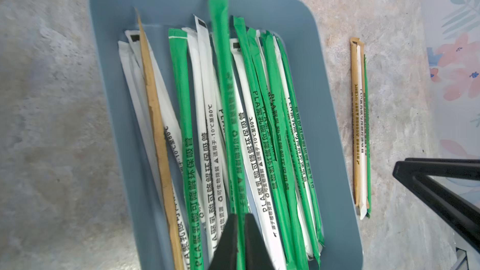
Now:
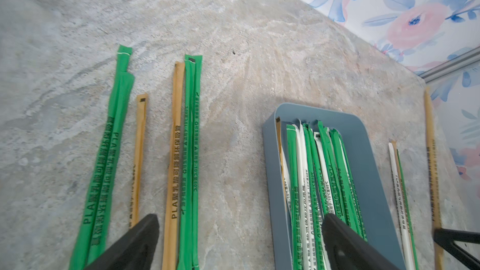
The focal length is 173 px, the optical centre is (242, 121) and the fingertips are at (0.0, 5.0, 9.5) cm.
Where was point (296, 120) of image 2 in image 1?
[191, 20]
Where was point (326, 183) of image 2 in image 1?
[250, 120]
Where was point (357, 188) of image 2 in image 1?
[302, 117]
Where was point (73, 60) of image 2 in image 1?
out of view
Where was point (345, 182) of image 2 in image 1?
[281, 113]
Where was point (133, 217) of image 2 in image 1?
out of view
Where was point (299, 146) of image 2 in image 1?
[195, 66]
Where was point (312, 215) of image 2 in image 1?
[222, 173]
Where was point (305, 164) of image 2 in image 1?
[209, 96]
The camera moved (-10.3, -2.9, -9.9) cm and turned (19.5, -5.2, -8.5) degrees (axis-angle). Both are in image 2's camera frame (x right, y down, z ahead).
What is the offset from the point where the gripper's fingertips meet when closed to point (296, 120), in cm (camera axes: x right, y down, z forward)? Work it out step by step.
Same point in image 1: (191, 20)
Lens distortion: small
Corrected for the turn = (191, 20) rotated by (-19.5, 5.2, 8.5) degrees = (222, 85)
Shift in x = 222 − 296 = -74 px
Pixels from centre = 222 − 242 = -20 px
Depth = (focal length × move right − pixels from centre × move ahead) ÷ shift = (173 × (-10.3) − (-20) × (-9.9)) ÷ (-74) = (-1781.9 − 198) ÷ (-74) = -1979.9 ÷ (-74) = 26.8 cm
Right of the camera = (x − centre x) × depth ÷ focal length = (296 − 242) × 26.8 ÷ 173 = 8.4 cm
Down from the camera = (y − centre y) × depth ÷ focal length = (120 − 121) × 26.8 ÷ 173 = -0.2 cm
Offset = (right, down, depth) − fingertips = (8.4, -0.2, 26.8) − (0.0, 5.0, 9.5) = (8.4, -5.2, 17.3) cm
Is that point where the fingertips would close? no
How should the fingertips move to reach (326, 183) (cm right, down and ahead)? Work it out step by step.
Same point in image 1: (250, 120)
Lens distortion: small
Corrected for the turn = (250, 120) rotated by (-19.5, 5.2, 8.5) degrees = (262, 184)
Shift in x = 262 − 326 = -64 px
Pixels from centre = 262 − 242 = 20 px
Depth = (focal length × move right − pixels from centre × move ahead) ÷ shift = (173 × (-10.3) − 20 × (-9.9)) ÷ (-64) = (-1781.9 − (-198)) ÷ (-64) = -1583.9 ÷ (-64) = 24.7 cm
Right of the camera ≈ 12.0 cm
Down from the camera ≈ 8.3 cm
Offset = (right, down, depth) − fingertips = (12.0, 8.3, 24.7) − (0.0, 5.0, 9.5) = (12.0, 3.3, 15.2) cm
Is that point where the fingertips would close? no
